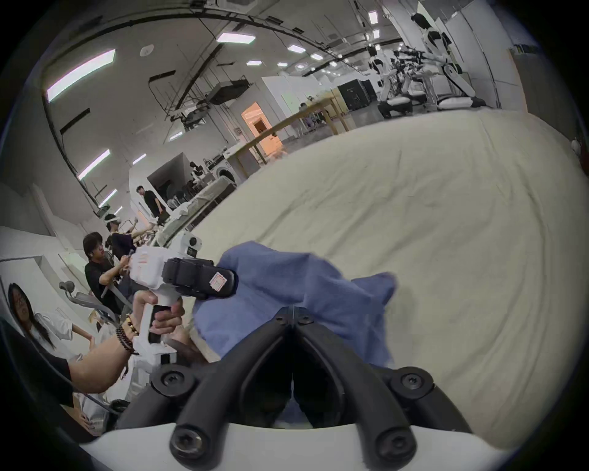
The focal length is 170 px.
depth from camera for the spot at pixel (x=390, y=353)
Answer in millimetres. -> 114 mm.
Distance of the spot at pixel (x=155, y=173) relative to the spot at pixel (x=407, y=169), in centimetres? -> 786.6 cm.
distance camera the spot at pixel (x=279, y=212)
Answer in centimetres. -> 44.7 cm.
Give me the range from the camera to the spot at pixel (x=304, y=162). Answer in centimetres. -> 74.1 cm.
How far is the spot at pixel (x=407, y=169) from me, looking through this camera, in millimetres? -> 302 mm.
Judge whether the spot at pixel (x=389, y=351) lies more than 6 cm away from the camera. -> Yes.
